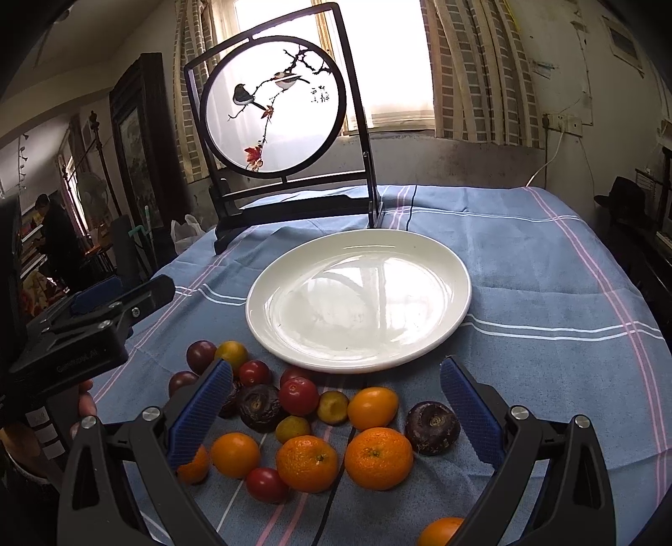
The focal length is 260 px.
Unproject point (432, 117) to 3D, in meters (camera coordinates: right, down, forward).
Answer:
(0.395, -0.700, 0.855)

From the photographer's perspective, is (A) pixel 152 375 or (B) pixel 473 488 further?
(A) pixel 152 375

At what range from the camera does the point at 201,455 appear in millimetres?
156

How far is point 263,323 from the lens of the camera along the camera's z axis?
0.900 feet

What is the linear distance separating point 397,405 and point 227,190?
22.54 inches

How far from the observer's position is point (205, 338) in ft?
0.991

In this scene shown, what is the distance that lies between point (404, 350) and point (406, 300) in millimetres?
75

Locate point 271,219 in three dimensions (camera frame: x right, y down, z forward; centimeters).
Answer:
(-14.3, -14.3, 53.2)

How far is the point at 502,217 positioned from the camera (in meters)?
0.423

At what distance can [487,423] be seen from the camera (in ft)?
0.216

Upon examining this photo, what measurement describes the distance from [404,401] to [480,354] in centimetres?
8.6

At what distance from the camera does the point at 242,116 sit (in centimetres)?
40.1

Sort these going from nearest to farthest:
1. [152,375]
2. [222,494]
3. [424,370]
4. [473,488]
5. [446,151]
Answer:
[473,488], [222,494], [424,370], [152,375], [446,151]

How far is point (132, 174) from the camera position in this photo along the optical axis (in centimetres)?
126.2

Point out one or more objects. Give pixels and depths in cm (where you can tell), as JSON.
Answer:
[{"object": "thin cable", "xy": [332, 498]}, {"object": "round bird painting", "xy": [270, 106], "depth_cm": 38.7}, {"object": "empty white plate", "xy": [361, 298], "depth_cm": 30.6}]

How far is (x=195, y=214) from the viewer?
151.4cm

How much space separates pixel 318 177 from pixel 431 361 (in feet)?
1.256

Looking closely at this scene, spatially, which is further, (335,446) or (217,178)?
(217,178)
